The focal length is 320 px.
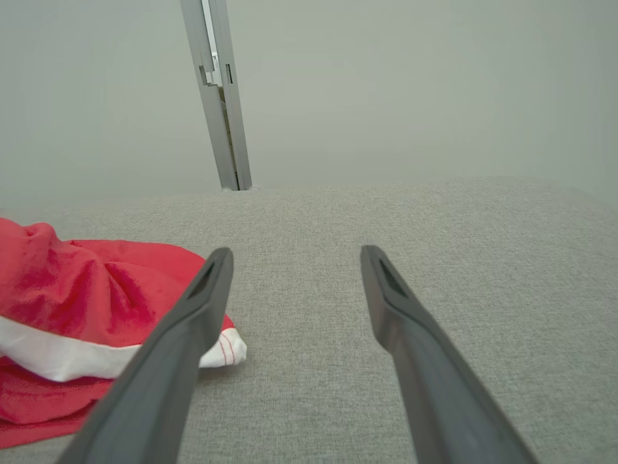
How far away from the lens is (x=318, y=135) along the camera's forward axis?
26.99 inches

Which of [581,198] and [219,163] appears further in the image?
[219,163]

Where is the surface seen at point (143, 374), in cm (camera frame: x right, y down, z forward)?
(-3.3, 2.9, 6.1)

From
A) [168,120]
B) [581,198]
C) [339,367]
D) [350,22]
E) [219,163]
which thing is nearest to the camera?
[339,367]

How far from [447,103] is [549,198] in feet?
1.128

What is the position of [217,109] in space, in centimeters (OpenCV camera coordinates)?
(-19.0, -25.9, 65.4)

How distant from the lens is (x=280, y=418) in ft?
0.572

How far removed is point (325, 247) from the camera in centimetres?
30.0

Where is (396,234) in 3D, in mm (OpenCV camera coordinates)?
(86, 2, 318)

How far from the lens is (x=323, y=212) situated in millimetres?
363

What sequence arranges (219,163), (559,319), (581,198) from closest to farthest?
(559,319) < (581,198) < (219,163)

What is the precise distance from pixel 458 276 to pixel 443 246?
4.2 cm

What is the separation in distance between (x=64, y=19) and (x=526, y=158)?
0.985 metres

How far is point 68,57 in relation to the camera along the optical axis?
0.586 metres

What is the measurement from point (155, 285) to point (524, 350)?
0.794 feet

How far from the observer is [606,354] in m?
0.204

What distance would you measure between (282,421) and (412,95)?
2.114ft

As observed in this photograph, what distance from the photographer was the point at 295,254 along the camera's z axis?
0.290m

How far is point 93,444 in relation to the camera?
0.161 feet

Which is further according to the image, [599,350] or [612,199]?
[612,199]

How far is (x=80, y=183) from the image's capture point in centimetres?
73.2

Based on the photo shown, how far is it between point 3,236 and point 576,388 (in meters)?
0.369
